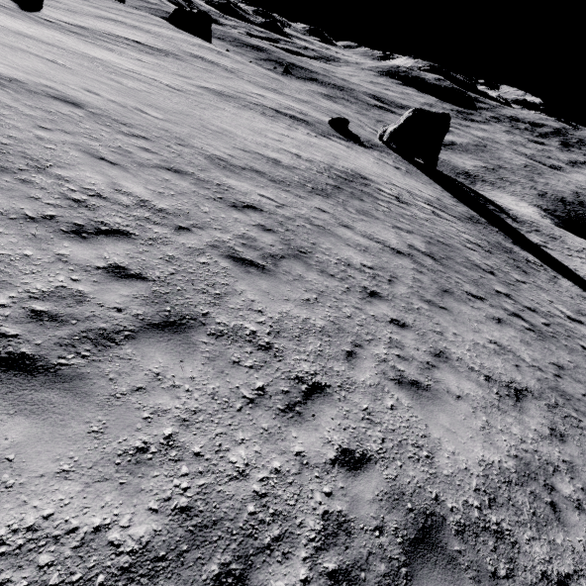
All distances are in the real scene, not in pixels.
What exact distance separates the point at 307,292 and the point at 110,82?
1494 cm

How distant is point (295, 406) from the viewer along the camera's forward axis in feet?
14.4

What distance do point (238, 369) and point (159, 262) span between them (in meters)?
2.30

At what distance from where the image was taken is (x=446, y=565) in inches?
147

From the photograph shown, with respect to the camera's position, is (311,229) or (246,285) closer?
(246,285)

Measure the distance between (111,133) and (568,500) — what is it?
13.2 metres

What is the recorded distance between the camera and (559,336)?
493 inches

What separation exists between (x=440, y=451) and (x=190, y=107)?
19884 millimetres

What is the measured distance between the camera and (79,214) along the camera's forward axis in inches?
208

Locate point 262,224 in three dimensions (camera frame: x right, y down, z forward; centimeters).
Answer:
(-79, -183, 838)

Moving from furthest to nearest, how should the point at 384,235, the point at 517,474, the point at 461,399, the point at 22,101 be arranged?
the point at 384,235, the point at 22,101, the point at 461,399, the point at 517,474

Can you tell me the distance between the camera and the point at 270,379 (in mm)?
4540

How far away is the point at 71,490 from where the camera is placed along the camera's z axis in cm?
262

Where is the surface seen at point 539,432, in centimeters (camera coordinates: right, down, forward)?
(531, 298, 676)

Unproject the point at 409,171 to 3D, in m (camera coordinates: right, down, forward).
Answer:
(12.09, -12.61, 32.44)

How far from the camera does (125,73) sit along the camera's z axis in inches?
751

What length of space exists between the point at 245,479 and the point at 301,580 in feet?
3.21

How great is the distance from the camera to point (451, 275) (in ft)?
40.3

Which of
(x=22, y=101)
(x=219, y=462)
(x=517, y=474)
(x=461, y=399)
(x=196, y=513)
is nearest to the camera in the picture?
(x=196, y=513)

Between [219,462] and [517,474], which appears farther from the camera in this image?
[517,474]

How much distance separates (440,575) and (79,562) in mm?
3675

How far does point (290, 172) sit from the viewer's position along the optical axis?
14.3m

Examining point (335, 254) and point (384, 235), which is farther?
point (384, 235)
